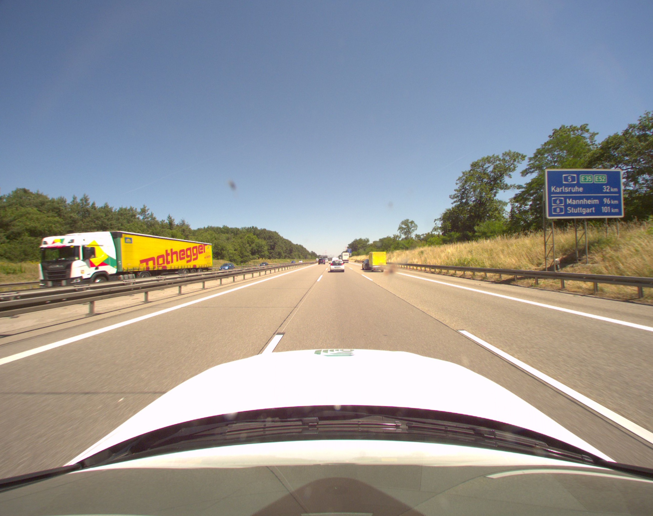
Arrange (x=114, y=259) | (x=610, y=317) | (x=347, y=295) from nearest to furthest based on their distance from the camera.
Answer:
(x=610, y=317) → (x=347, y=295) → (x=114, y=259)

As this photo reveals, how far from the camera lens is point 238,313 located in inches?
281

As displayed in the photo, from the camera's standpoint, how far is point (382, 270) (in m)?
26.8

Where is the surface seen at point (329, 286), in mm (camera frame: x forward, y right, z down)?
(13771, -111, 1658)

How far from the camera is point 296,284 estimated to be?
15089 mm

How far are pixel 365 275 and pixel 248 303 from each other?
48.3ft

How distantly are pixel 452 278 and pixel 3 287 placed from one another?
3473 cm

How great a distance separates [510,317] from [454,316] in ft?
4.27

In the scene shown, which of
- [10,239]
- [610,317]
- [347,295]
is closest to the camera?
[610,317]

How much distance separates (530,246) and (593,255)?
6.18 meters

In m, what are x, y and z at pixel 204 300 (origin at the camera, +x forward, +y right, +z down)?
(9.47, -4.91, 1.67)

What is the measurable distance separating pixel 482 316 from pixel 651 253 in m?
9.66

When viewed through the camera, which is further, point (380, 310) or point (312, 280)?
point (312, 280)

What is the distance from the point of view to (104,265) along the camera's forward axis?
53.7 ft

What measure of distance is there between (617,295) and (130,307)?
55.4ft

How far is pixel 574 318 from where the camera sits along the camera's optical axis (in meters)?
5.95

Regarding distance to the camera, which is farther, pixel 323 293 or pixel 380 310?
pixel 323 293

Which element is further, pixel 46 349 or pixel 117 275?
pixel 117 275

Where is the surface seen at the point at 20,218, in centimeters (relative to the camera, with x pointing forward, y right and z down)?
(3740, -4760, -573)

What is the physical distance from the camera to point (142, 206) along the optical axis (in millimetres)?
64283

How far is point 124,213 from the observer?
2248 inches

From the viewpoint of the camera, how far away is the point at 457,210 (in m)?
43.1

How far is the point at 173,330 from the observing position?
5347 millimetres
